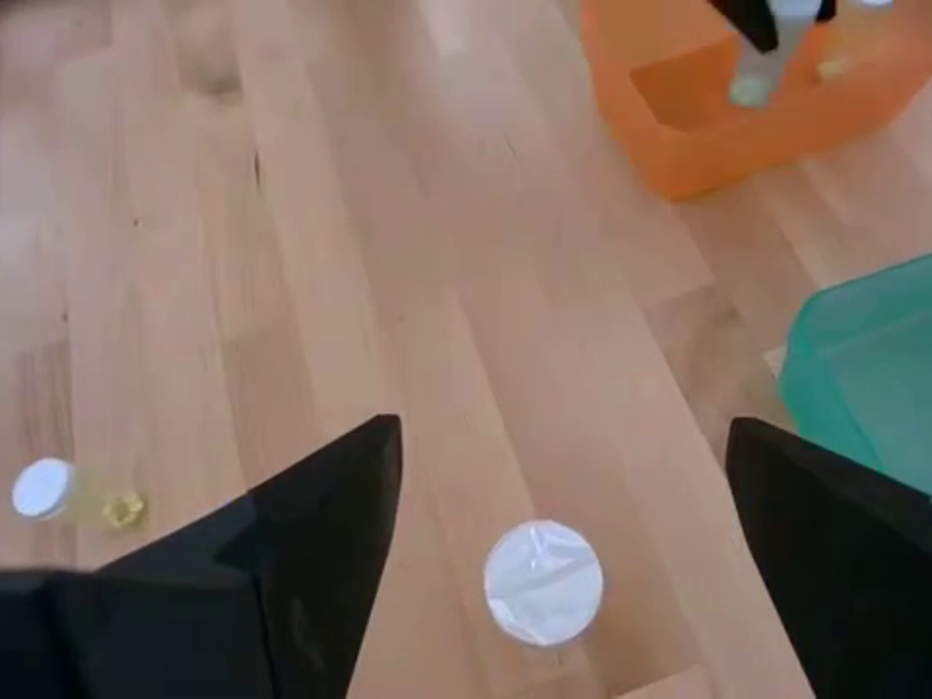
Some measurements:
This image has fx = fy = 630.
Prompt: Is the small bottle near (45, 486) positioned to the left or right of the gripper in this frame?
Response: left

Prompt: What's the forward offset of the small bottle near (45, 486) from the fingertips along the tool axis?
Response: 14.8 cm

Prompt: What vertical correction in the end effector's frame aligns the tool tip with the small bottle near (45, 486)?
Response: down by 10.3 cm

